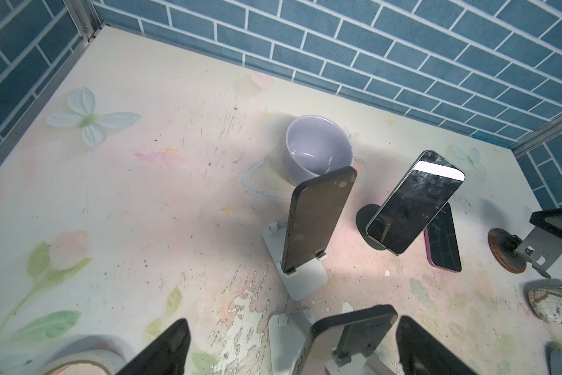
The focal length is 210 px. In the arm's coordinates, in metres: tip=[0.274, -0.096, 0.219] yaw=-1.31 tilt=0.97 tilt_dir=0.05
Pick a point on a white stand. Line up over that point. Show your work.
White stand: at (309, 277)
Spot straight below the gripper: (241, 323)
Gap right in the image: about 0.094 m
Gap up in the image: about 0.056 m
Image right, in the arm's axes = (cos(yaw), sin(yaw)) = (cos(-1.31), sin(-1.31)) = (0.258, -0.966)
Image up, in the arm's axes = (-sin(yaw), cos(yaw)) = (0.966, 0.258)
Move = gap right * image right + gap up * image up = 0.094 * (0.258, -0.966) + 0.056 * (0.966, 0.258) = (0.078, -0.076) m
Target = tip + move = (0.274, -0.096) + (0.078, -0.076) = (0.352, -0.172) m
Distance to move = sqrt(0.078^2 + (-0.076)^2) = 0.109 m
Lined up before moving (within 0.02 m)? 0.109 >= 0.02, so no
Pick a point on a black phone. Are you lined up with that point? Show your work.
Black phone: at (440, 233)
Spot straight below the gripper: (241, 323)
Gap right in the image: about 0.379 m
Gap up in the image: about 0.147 m
Image right, in the arm's axes = (cos(yaw), sin(yaw)) = (cos(-1.31), sin(-1.31)) = (0.258, -0.966)
Image up, in the arm's axes = (-sin(yaw), cos(yaw)) = (0.966, 0.258)
Move = gap right * image right + gap up * image up = 0.379 * (0.258, -0.966) + 0.147 * (0.966, 0.258) = (0.240, -0.328) m
Target = tip + move = (0.274, -0.096) + (0.240, -0.328) = (0.514, -0.424) m
Distance to move = sqrt(0.240^2 + (-0.328)^2) = 0.406 m
Lined up (within 0.02 m)? 0.406 >= 0.02, so no
